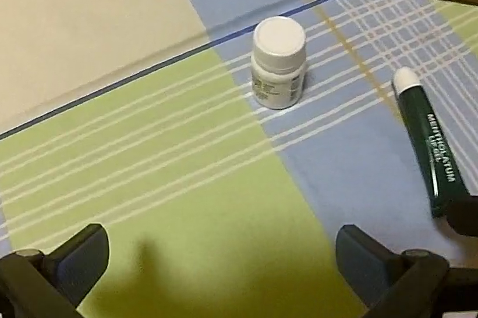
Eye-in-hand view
Prompt: gripper aperture needed for the small white-lidded jar located at (279, 40)?
Response: About 0.026m.

